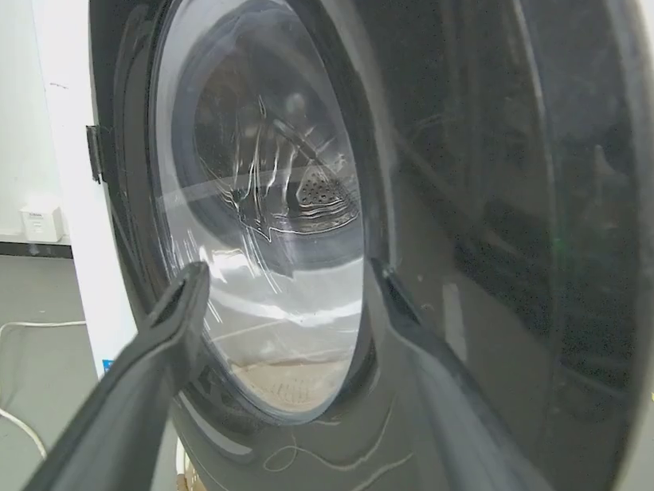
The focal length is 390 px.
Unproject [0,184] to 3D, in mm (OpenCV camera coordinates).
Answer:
(-895, -168, 983)

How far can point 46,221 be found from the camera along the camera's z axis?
3.334 ft

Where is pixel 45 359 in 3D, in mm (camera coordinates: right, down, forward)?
(-579, 234, 743)

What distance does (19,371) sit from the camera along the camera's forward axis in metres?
0.706

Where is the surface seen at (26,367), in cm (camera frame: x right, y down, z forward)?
(-60.1, 24.4, 71.9)

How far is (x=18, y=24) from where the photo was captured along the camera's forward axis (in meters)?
0.819

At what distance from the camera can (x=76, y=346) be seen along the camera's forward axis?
78.5 cm

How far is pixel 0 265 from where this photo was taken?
1.025 metres

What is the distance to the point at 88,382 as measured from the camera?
2.299 feet

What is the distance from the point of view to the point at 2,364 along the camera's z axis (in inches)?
28.17

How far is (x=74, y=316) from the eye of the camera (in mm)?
867

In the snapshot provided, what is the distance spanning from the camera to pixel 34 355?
0.748 meters
